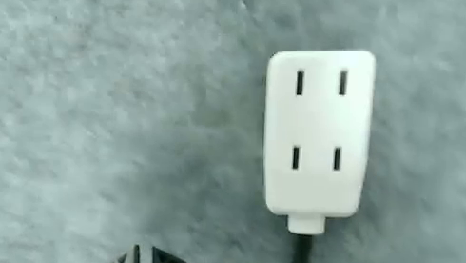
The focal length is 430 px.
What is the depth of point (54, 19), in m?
0.15
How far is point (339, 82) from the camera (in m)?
0.12
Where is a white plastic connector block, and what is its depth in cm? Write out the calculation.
Location: (320, 91)
Edges: (314, 233), (322, 51)
Apparent span = √((322 - 314)² + (233 - 51)²) = 182 px
Actual span ≈ 5.5 cm
Distance = focal length · actual span / apparent span = 430 · 5.5 / 182 = 13.0 cm
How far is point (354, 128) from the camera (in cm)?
12.4
